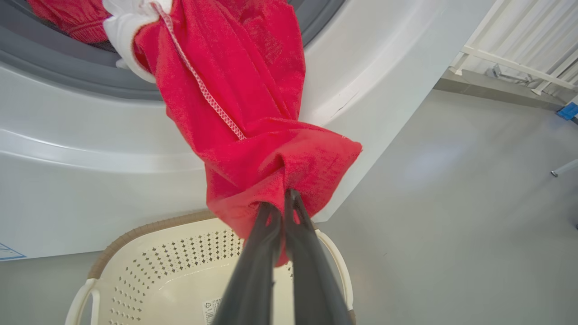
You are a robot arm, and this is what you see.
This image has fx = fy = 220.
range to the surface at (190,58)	12.9cm
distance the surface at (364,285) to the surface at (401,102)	35.9cm
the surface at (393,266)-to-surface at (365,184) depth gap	14.1cm
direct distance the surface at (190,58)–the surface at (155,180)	16.3cm
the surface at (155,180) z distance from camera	23.8cm
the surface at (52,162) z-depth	18.5cm
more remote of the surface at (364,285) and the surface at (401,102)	the surface at (364,285)
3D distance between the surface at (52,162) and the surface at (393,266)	56.1cm
